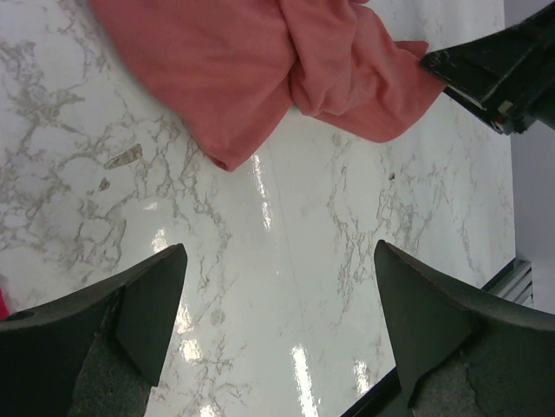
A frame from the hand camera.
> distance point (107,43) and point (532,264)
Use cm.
~80.4 centimetres
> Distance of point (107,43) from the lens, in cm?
Its depth is about 20.6 centimetres.
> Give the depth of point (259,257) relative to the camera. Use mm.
About 282 millimetres from the camera.
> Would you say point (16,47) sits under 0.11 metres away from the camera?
no
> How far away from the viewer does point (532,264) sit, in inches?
Around 26.8 inches.
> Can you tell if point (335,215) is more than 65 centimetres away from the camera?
no
